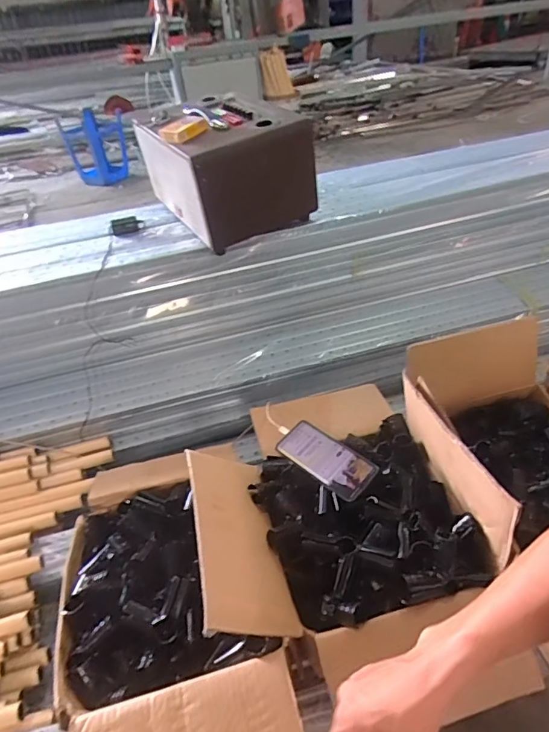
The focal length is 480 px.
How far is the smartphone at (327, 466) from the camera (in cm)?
78.2
